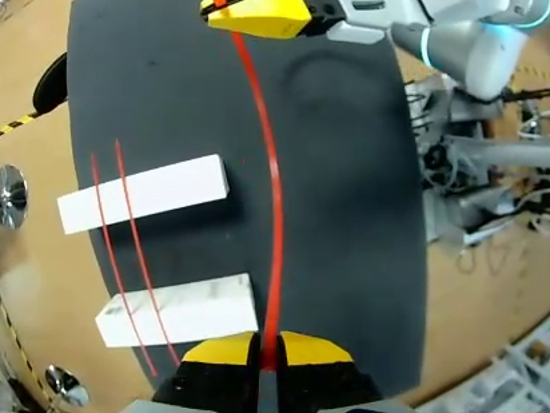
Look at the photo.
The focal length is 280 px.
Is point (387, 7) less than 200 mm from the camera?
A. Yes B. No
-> A
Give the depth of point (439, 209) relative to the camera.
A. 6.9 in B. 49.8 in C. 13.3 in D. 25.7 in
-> B
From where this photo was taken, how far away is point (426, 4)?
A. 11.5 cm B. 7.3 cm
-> A
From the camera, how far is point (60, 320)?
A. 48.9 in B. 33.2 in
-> A
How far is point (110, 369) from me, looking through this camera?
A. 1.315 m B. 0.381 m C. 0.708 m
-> A
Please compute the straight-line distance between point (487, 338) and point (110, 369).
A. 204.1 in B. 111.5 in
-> B
